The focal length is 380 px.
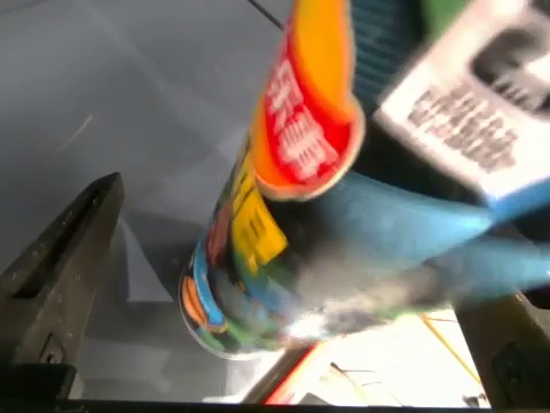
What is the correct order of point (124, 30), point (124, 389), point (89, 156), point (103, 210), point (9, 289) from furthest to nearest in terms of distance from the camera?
point (124, 30) → point (89, 156) → point (124, 389) → point (103, 210) → point (9, 289)

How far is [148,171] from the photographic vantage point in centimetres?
22.2

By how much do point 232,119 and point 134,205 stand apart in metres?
0.096

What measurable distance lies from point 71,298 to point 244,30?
0.931 feet

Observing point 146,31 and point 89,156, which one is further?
point 146,31

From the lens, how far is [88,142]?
21.7 cm

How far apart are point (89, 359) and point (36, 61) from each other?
188mm

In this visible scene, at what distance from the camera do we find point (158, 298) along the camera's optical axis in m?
0.192

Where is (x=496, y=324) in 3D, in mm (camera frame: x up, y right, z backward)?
(-26, 49, -88)

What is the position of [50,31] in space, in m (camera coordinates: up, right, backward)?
(0.118, -0.151, -0.241)

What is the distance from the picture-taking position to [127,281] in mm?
190

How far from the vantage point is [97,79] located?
0.784 ft

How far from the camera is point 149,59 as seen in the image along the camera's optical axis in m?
0.262

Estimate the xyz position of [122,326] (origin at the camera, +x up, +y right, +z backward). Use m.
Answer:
(-0.060, -0.076, -0.180)

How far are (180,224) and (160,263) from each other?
0.026 m

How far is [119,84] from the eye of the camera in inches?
9.59

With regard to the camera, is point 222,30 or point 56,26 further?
point 222,30

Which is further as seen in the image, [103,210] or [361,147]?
[103,210]

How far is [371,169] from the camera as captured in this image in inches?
2.04

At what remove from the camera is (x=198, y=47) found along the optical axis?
286 mm

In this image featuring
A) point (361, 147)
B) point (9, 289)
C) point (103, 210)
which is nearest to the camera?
point (361, 147)

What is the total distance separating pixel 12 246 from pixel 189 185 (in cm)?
10.0

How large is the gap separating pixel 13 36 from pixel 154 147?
0.393 feet
